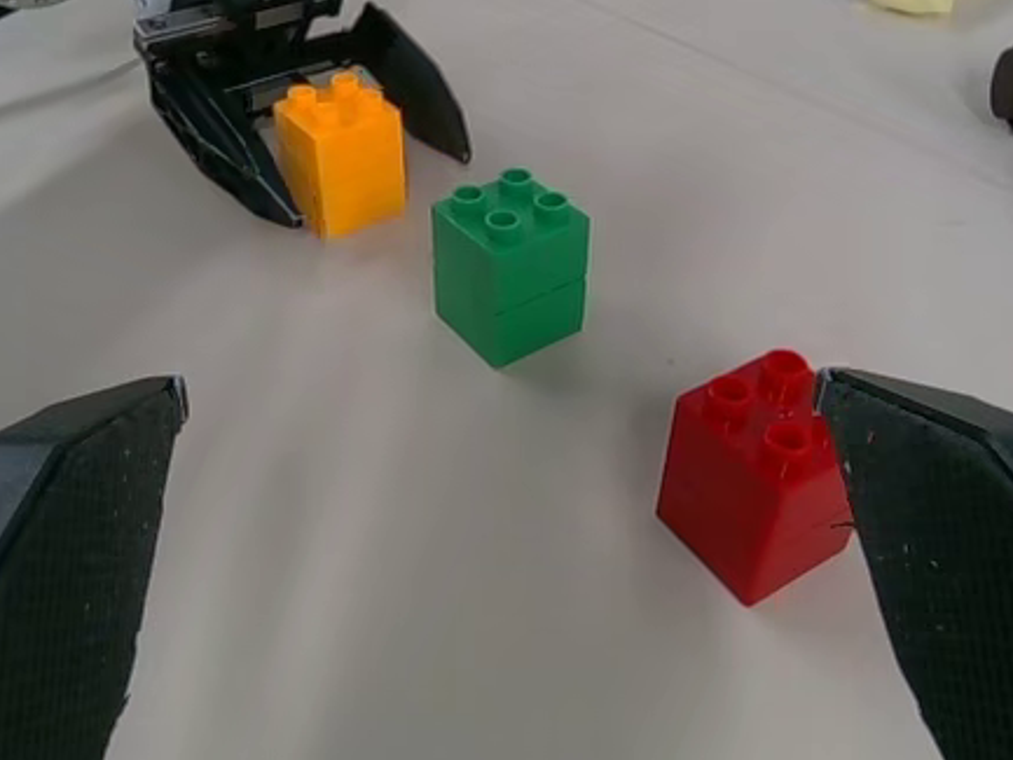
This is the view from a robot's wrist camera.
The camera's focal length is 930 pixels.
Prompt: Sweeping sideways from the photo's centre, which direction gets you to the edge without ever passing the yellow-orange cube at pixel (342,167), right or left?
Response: right

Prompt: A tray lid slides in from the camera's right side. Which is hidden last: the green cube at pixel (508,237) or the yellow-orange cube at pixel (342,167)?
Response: the yellow-orange cube

